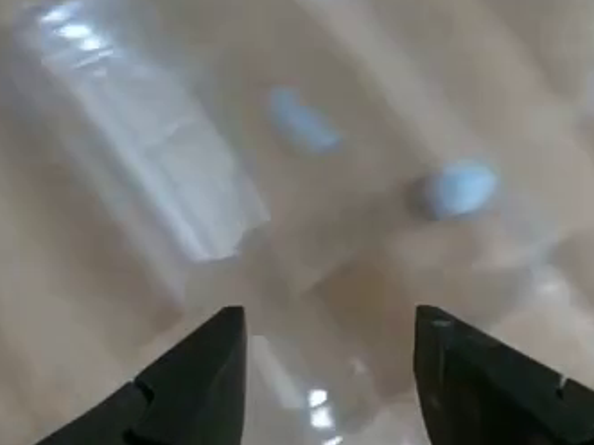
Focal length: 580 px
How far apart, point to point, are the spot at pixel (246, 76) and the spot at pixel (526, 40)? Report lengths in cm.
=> Looks like 11.9 centimetres.
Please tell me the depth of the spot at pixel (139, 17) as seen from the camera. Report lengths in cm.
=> It's roughly 25.1 centimetres from the lens.
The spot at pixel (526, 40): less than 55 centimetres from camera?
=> yes
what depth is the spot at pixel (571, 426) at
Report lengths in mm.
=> 63 millimetres, roughly.
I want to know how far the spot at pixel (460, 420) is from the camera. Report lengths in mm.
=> That's 84 millimetres.
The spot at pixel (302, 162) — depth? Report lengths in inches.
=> It's about 9.7 inches away.
